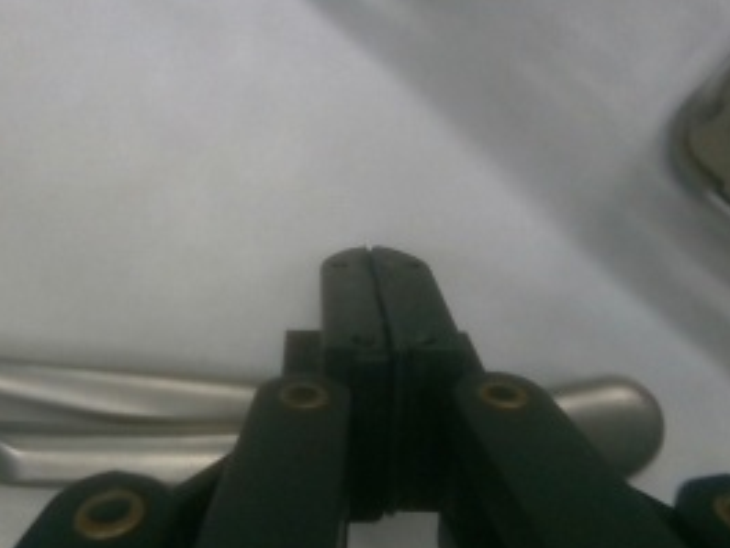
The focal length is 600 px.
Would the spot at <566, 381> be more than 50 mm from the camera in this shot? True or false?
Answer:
True
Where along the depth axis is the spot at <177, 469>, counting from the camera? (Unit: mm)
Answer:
89 mm.
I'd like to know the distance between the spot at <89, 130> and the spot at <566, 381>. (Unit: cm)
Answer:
Somewhere around 10 cm.
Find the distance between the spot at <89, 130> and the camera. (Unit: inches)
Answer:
About 5 in from the camera.
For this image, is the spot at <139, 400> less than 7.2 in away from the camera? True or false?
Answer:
True
